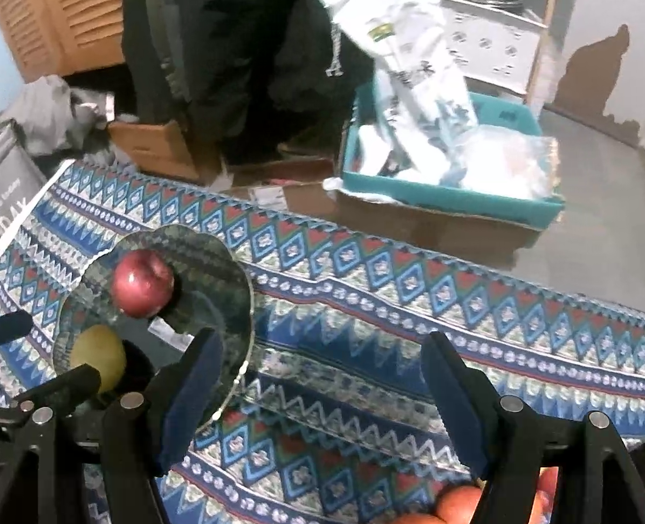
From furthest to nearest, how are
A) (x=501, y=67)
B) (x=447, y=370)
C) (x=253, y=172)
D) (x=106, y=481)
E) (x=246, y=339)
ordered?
1. (x=253, y=172)
2. (x=501, y=67)
3. (x=246, y=339)
4. (x=447, y=370)
5. (x=106, y=481)

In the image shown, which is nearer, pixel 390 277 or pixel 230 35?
pixel 390 277

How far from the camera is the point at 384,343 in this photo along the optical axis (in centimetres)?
30.0

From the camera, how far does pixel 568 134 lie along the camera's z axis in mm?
1090

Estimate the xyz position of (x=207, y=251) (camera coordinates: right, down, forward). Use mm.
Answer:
(-125, -11, 347)

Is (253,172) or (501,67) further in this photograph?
(253,172)

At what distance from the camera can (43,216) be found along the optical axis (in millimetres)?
411

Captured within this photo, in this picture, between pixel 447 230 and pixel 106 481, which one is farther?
pixel 447 230

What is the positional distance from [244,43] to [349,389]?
51.7cm

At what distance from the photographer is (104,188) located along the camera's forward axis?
440 mm

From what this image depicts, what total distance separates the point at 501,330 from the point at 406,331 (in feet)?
0.338

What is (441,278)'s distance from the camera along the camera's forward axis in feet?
1.068

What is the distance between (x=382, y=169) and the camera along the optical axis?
507 mm

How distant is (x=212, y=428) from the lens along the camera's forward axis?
273 mm

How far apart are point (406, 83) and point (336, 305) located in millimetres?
324

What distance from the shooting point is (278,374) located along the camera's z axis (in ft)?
0.946

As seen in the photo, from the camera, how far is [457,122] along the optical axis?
48.1 centimetres

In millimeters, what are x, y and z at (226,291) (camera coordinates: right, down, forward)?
(-102, 31, 344)

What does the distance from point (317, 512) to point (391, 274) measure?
23.5cm

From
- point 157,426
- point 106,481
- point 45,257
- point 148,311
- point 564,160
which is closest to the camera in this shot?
point 106,481

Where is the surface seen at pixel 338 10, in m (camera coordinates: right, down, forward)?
(0.022, -0.329, 0.347)

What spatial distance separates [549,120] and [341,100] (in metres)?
1.206

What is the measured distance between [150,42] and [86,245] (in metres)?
0.391
